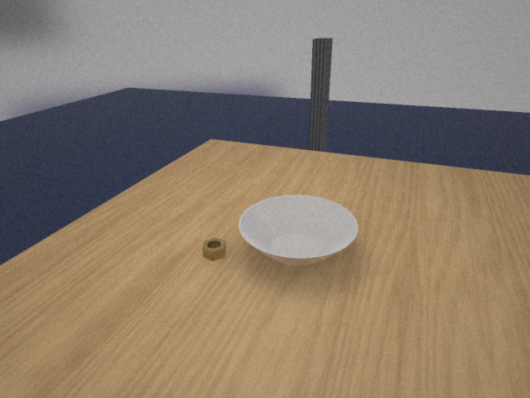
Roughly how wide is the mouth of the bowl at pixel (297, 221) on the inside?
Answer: 199 millimeters
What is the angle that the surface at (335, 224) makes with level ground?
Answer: 47°
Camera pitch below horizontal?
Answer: 28°
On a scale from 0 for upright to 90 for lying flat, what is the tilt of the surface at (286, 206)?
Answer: 42°
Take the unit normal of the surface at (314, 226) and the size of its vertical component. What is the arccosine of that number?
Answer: 45°
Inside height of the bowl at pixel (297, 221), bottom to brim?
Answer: 55 millimeters
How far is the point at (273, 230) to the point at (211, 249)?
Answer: 128 millimeters
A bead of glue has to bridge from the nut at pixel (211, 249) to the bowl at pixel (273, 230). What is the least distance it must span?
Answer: 46 millimeters
